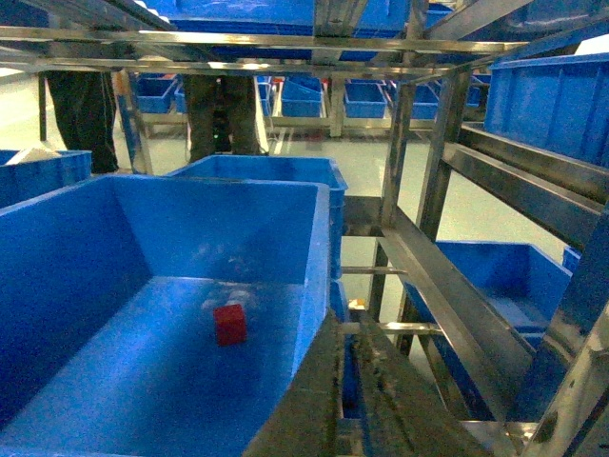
In the approach direction, what's the distance between the fingertips and the block, in cm? 27.6 centimetres.
In camera terms, does the TCP go up or down to point at the block? Down.
fingers to the bin how far
(in cm) 20.9 centimetres.
Need to know: does aligning with the block require a leftward move of the jaws? (Y/N) Y.
